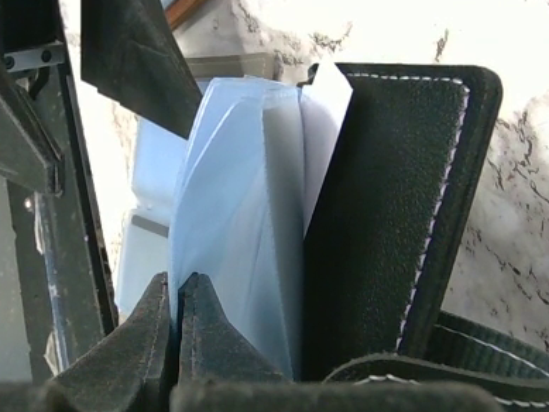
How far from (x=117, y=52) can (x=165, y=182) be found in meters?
0.080

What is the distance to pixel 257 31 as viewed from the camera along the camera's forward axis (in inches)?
10.14

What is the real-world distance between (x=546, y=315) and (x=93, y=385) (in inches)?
5.44

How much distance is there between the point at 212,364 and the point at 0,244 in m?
0.480

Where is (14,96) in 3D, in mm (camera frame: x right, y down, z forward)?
(-79, -33, 161)

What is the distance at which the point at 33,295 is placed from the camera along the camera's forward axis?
431 millimetres

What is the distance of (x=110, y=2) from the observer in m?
0.219

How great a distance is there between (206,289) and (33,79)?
1.270 ft

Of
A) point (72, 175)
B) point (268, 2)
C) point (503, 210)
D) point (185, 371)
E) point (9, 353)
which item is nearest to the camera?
point (185, 371)

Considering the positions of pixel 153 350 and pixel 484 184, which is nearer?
pixel 153 350

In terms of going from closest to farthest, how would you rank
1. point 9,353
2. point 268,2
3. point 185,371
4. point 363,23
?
point 185,371, point 363,23, point 268,2, point 9,353

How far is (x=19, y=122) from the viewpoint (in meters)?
0.160

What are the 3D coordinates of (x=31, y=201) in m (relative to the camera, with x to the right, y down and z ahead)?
(-0.202, -0.004, 0.440)

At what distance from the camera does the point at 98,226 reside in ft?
1.217

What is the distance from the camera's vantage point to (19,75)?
0.770ft

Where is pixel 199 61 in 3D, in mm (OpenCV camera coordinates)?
(-39, -74, 282)

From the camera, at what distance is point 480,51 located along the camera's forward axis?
0.184m

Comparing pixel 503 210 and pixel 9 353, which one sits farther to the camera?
pixel 9 353

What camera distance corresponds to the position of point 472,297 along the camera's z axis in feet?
0.596

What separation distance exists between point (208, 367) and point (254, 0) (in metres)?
0.214

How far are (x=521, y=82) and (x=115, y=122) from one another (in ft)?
0.826

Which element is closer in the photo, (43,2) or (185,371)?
(185,371)

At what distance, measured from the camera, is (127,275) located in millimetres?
307
